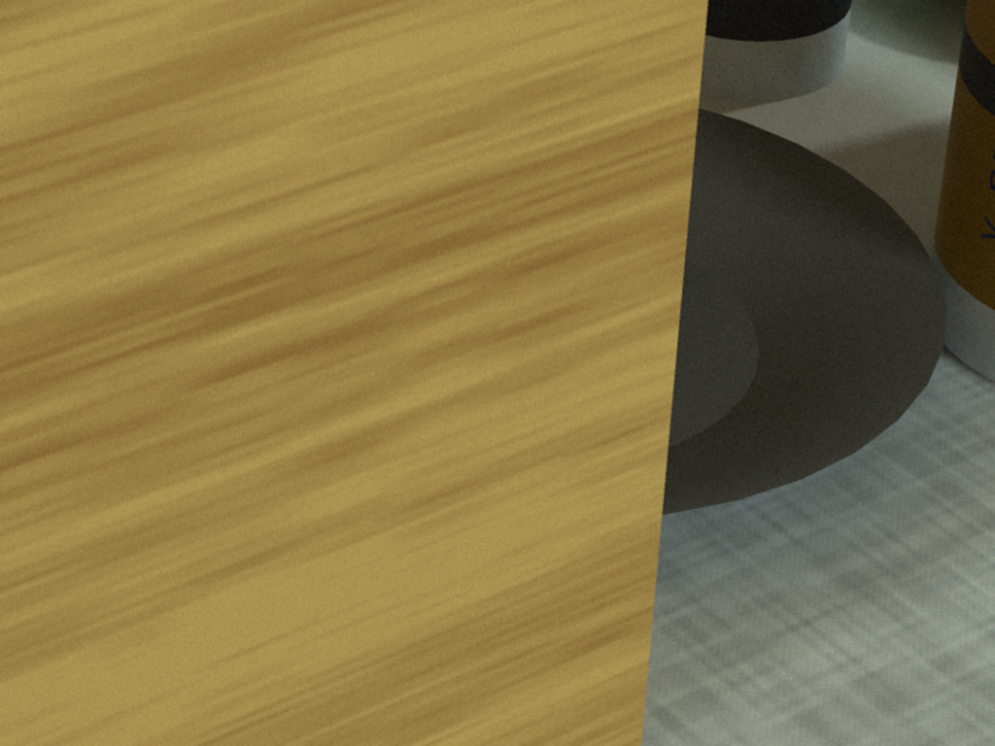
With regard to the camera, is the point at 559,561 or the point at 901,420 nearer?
the point at 559,561

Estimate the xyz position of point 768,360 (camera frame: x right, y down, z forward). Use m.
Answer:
(0.052, -0.002, 0.592)

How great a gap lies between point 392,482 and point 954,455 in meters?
0.241

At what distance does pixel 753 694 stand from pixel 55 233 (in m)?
0.234

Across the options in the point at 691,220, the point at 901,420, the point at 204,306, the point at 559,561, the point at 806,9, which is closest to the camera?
the point at 204,306

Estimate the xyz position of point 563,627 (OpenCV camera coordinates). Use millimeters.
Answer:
(8, 32, 390)

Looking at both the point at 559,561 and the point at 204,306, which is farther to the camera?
the point at 559,561

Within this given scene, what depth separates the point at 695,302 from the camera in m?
0.610

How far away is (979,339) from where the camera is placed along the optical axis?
1.961 ft

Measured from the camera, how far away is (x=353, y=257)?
33.7 centimetres

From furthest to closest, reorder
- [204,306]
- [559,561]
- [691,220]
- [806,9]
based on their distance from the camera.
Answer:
[806,9] > [691,220] > [559,561] > [204,306]

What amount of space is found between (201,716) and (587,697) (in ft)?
0.206

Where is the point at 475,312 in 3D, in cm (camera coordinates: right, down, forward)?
(-0.2, -0.7, 35.3)

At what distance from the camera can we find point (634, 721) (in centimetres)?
40.9

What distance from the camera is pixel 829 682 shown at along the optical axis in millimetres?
521

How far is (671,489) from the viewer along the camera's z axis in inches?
21.20

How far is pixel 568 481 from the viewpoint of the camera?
37.7 cm

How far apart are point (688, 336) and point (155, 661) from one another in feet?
0.870

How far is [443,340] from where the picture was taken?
13.86 inches

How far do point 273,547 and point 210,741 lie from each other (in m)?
0.026

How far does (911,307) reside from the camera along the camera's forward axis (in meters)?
0.589

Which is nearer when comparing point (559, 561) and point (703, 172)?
point (559, 561)
